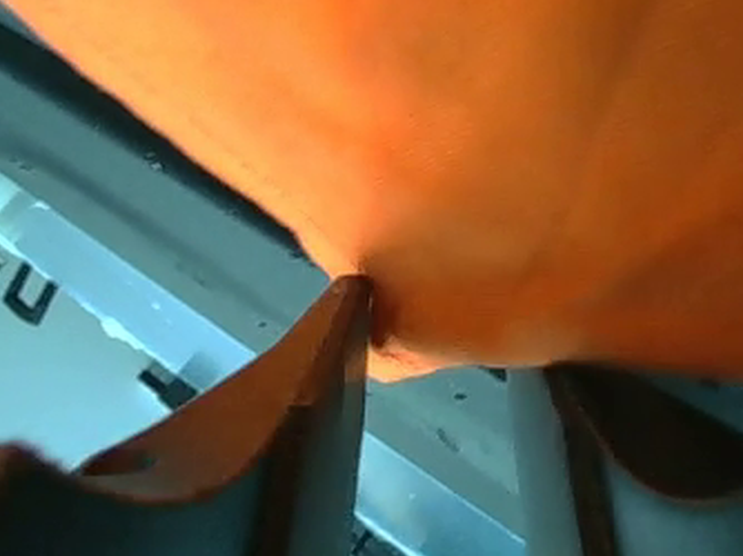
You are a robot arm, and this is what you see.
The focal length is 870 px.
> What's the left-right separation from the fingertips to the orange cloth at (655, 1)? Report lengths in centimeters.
1.9 right
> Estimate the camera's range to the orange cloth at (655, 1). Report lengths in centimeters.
7.1
